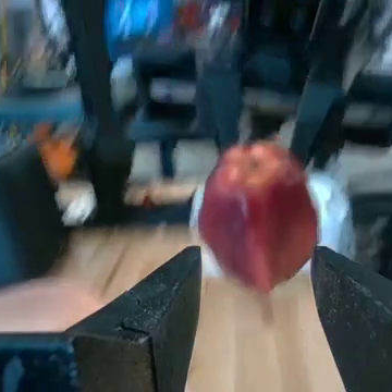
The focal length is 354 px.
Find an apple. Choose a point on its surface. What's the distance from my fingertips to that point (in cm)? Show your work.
Where the fingertips would meet: pixel (257, 260), depth ≈ 11.0 cm
Apple: pixel (257, 219), depth ≈ 15.1 cm
Forward = object depth − fingertip depth = 15.1 − 11.0 = 4.1 cm
Right of the fingertips ≈ 0.4 cm
Down from the fingertips ≈ -1.0 cm
Straight-line distance = √(forward² + right² + down²) = √(4.1² + 0.4² + (-1.0)²) = 4.2 cm
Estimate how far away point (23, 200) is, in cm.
44.1
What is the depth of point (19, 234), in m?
0.44
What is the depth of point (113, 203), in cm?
58.4
